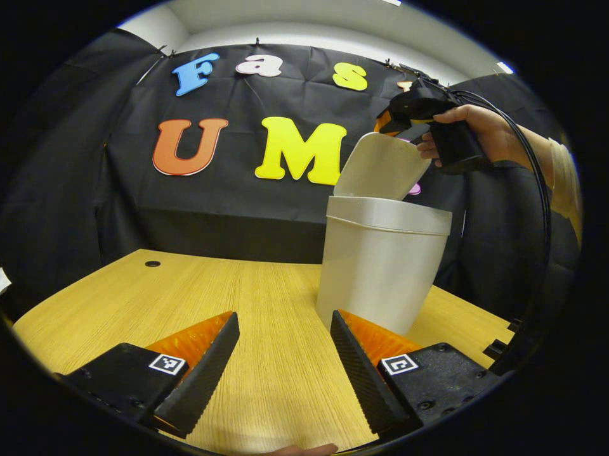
(1) From where this photo was taken, how far away is the point at 413,294? Tell me briefly.
Solution: It's about 28.1 cm away.
(2) Of the wooden desk at 189,297 and the point at 195,158, which lies nearer to the camera? Tell me briefly.
Solution: It's the wooden desk at 189,297.
(3) Where along the depth axis is the point at 283,328, counting from the camera? Tell me briefly.
Solution: It's about 32.1 cm away.
(4) Camera distance of the point at 347,85? Tell me briefly.
Solution: Close to 72.0 cm.
(5) Pick the nearer of the point at 334,182 and the white garbage bin at 379,272. Tell me briefly.
Solution: The white garbage bin at 379,272, I think.
(6) Which lies at a shorter distance from the camera: the point at 141,282 or the point at 250,208? Tell me briefly.
Solution: That would be the point at 141,282.
